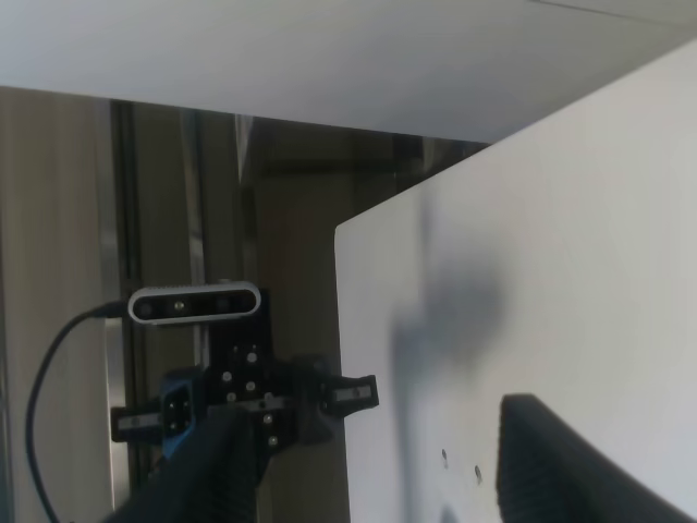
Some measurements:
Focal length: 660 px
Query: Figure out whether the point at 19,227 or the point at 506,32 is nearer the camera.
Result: That's the point at 506,32.
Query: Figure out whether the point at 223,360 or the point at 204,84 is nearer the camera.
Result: That's the point at 223,360.
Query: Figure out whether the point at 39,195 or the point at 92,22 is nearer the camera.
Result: That's the point at 92,22.
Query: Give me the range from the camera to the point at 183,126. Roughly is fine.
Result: Roughly 1.74 meters from the viewpoint.
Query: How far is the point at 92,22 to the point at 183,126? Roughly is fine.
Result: Just about 1.25 meters.
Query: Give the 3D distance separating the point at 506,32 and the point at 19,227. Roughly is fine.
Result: Roughly 1.44 meters.
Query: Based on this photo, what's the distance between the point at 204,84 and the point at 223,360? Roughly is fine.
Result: They're about 0.37 meters apart.
